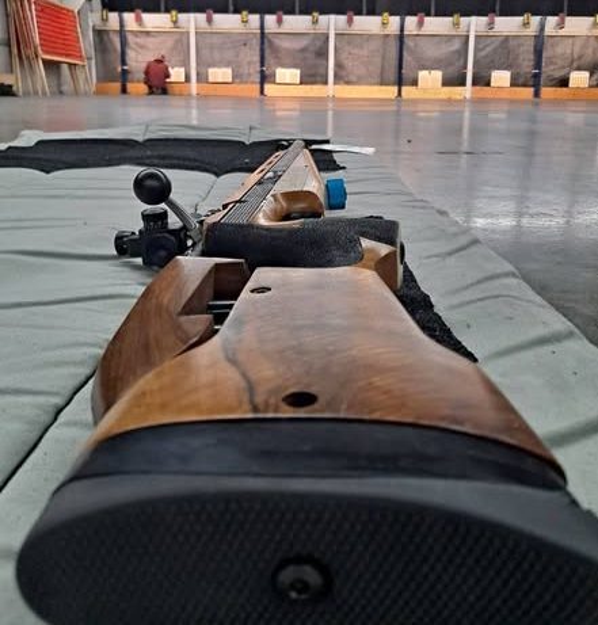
Seen from the camera, the round bolt knob at (152, 186) lies at a depth of 87.3 cm.
To fit around the round bolt knob at (152, 186), the fingers should spread 2.8 cm.
